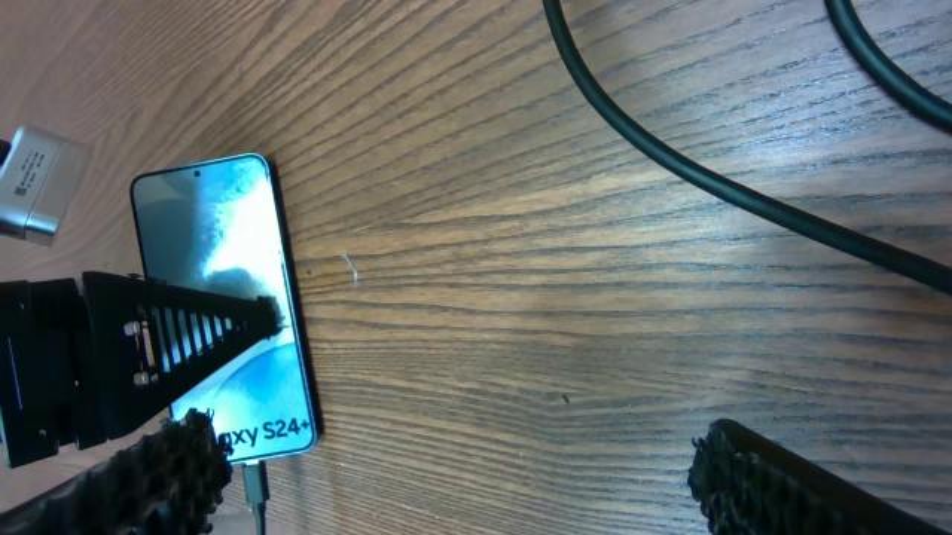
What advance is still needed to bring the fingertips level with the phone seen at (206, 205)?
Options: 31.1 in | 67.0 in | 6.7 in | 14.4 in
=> 6.7 in
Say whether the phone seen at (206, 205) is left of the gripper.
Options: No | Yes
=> Yes
